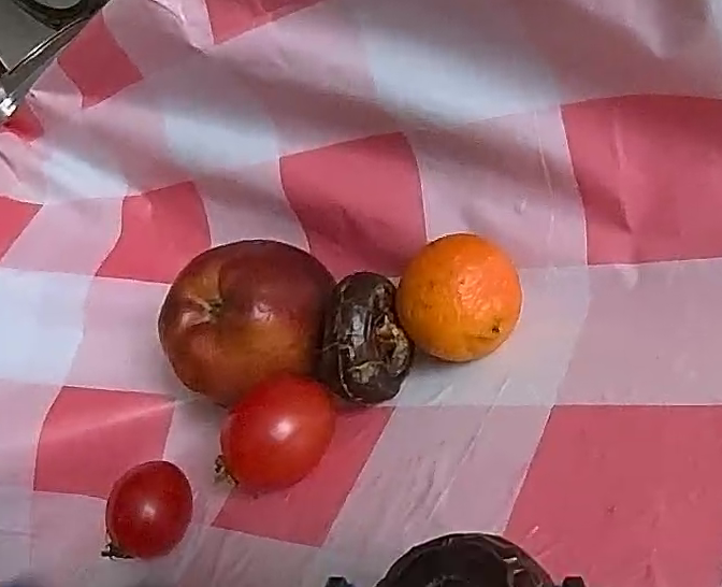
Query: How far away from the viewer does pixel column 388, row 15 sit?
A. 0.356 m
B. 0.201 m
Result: B
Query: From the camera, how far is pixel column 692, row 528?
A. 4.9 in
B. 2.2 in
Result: A
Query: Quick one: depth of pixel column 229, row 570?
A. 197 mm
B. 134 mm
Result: A
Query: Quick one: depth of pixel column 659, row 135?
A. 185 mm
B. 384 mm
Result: A
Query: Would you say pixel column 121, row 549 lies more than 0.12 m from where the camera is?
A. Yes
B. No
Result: A
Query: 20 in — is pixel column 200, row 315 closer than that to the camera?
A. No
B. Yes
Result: B
